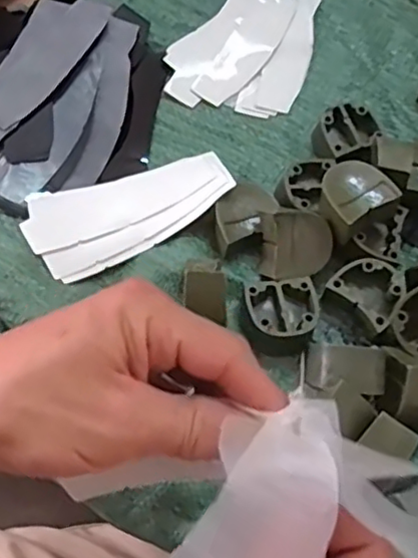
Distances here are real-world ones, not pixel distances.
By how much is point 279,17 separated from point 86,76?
6.72 inches

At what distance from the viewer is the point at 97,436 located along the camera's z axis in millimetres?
225

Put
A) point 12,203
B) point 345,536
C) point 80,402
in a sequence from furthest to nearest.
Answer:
1. point 12,203
2. point 345,536
3. point 80,402

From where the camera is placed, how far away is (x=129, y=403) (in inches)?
9.16

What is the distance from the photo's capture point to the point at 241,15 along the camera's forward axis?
516 millimetres

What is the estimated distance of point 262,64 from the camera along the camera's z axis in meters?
0.503

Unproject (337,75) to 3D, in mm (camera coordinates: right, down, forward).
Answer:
(101, -161, 507)

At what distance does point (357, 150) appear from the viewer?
18.01 inches

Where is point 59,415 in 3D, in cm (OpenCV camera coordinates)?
(-5.2, 4.8, 22.4)

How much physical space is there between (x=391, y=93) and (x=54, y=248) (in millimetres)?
290

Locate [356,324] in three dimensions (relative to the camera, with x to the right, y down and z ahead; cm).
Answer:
(9.5, 2.9, 41.9)

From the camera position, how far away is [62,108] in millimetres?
444

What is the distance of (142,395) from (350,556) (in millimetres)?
100

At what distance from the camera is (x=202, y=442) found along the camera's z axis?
0.802 feet

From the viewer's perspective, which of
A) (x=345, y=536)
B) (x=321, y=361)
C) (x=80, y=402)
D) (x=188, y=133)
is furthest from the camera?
(x=188, y=133)

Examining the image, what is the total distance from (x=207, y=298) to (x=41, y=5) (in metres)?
0.276

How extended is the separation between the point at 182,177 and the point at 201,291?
0.106 metres

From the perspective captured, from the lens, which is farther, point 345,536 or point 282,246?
point 282,246

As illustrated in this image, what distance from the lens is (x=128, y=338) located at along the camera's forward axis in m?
0.239

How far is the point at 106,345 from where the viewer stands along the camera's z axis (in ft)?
0.768

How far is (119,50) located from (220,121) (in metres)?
0.093

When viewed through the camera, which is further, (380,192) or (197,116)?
(197,116)

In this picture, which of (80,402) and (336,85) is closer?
(80,402)
